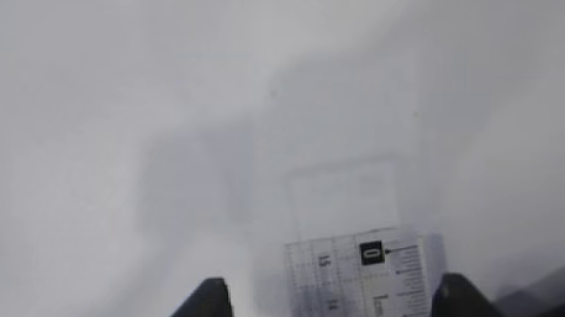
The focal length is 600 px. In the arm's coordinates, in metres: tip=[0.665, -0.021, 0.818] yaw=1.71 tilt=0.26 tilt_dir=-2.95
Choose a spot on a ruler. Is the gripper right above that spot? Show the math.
Ruler: pixel (360, 288)
Where the gripper would land: (327, 253)
Offset right in the image ≈ 0.008 m
Offset up in the image ≈ -0.008 m
Image right, in the arm's axes = (cos(yaw), sin(yaw)) = (cos(1.71), sin(1.71)) = (-0.139, 0.990)
Image up, in the arm's axes = (-sin(yaw), cos(yaw)) = (-0.990, -0.139)
Move = offset right × image right + offset up × image up = 0.008 × (-0.139, 0.990) + (-0.008) × (-0.990, -0.139) = (0.007, 0.009) m
Goal = tip + move = (0.665, -0.021) + (0.007, 0.009) = (0.672, -0.012) m
Length of the move = √(0.007² + 0.009²) = 0.011 m
Lined up (within 0.02 m)? 0.011 < 0.02, so yes
